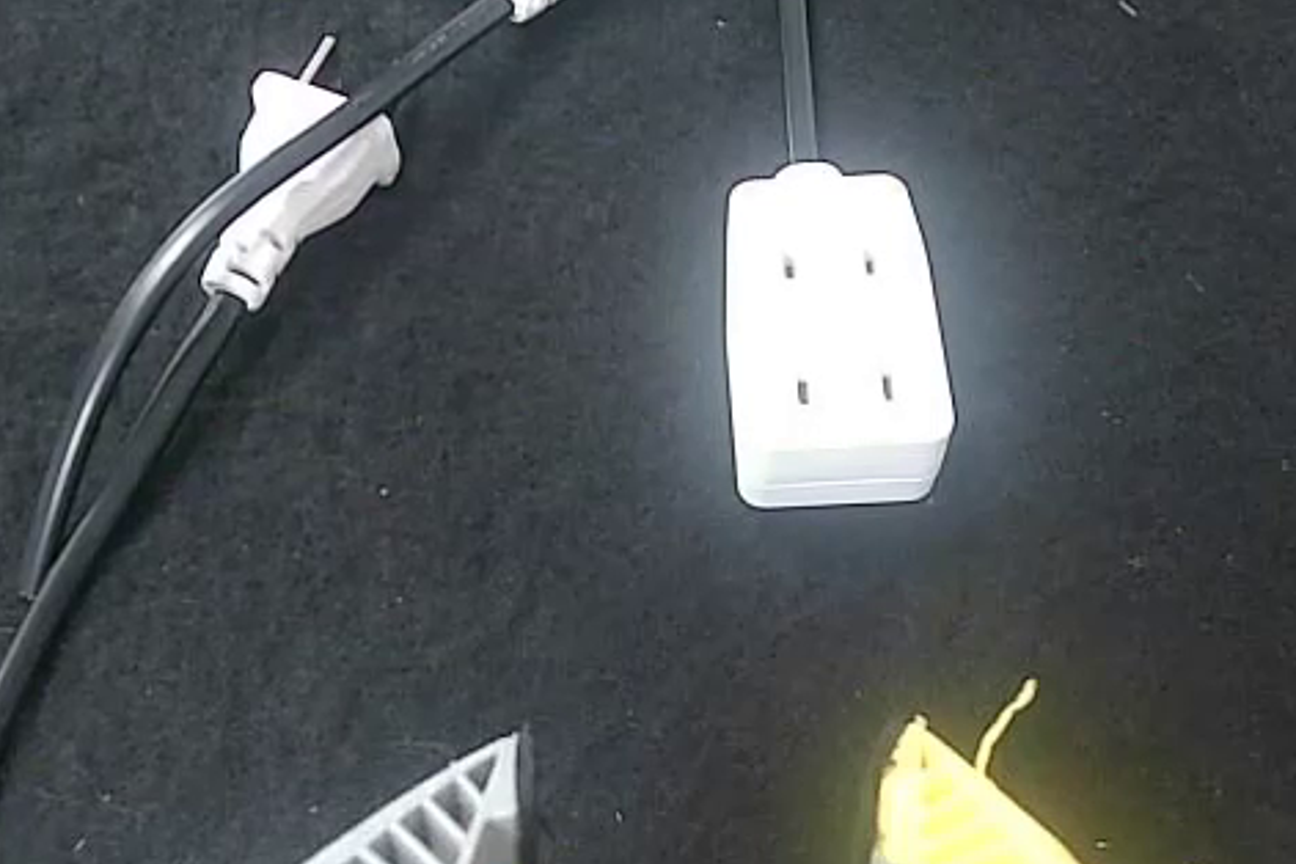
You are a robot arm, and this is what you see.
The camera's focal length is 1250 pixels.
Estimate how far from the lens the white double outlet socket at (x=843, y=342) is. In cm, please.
Approximately 18 centimeters.

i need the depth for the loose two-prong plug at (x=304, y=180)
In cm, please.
Maybe 19 centimeters.

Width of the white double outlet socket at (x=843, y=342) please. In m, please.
That'd be about 0.03 meters.

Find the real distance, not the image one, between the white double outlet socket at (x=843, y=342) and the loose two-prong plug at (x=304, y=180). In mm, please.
About 88 millimeters, straight-line.

